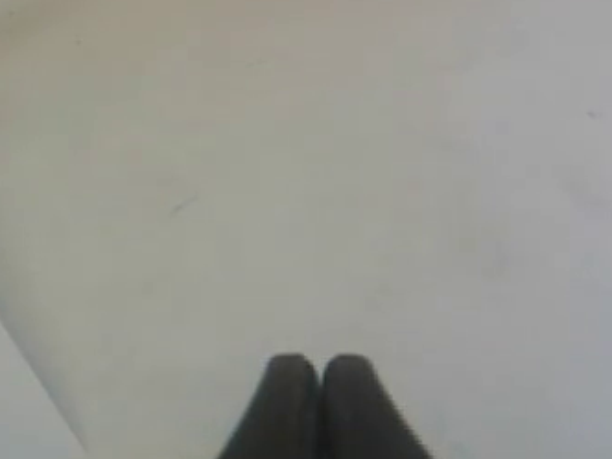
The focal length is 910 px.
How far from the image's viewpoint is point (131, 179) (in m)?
0.43

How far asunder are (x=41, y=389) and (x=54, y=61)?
0.850 feet

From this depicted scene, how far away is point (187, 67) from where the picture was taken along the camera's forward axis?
0.51 metres

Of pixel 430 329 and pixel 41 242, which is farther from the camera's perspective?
pixel 41 242

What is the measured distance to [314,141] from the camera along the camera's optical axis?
43.4cm

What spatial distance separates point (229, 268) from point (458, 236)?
0.09 m

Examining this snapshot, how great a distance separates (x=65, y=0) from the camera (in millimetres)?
598

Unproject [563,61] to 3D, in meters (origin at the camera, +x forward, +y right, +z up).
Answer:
(0.463, 0.132, 0.086)

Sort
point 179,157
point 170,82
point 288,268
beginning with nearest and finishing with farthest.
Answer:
point 288,268
point 179,157
point 170,82

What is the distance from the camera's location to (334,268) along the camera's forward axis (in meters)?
0.36

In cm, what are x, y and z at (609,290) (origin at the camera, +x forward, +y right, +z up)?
(33.6, 11.1, -2.2)

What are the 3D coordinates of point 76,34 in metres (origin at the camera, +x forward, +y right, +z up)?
(0.556, -0.142, 0.121)

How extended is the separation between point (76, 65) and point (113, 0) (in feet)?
0.28

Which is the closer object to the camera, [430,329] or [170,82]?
[430,329]

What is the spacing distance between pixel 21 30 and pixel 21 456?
1.108ft

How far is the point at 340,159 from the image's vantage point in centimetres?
42.0

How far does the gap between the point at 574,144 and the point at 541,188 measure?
1.42 inches

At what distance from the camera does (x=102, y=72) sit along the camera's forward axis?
0.51m

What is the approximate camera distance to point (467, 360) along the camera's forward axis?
1.045ft

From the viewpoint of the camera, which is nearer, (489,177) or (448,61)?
(489,177)

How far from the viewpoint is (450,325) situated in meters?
0.33

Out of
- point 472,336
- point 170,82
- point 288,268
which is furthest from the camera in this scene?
point 170,82

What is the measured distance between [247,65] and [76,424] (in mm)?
245
